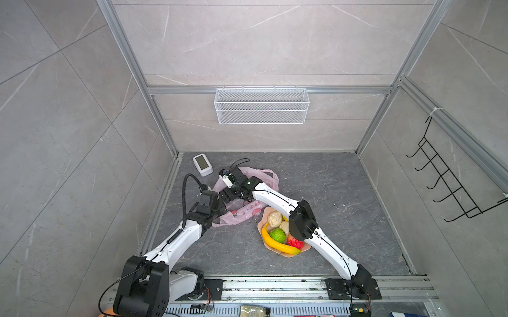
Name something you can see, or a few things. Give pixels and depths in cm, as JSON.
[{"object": "white wire mesh basket", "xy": [230, 108], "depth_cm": 90.1}, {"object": "black wire hook rack", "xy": [471, 209], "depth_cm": 59.2}, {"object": "small white digital clock", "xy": [203, 165], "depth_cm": 110.4}]
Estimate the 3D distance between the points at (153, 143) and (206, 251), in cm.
63.6
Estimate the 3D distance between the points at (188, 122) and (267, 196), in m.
0.68
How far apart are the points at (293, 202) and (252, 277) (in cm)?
38.2
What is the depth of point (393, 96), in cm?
95.1
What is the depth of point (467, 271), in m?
0.64
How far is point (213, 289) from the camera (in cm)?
74.6
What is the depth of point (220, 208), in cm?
79.8
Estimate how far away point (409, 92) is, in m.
0.83
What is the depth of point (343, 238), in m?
0.88
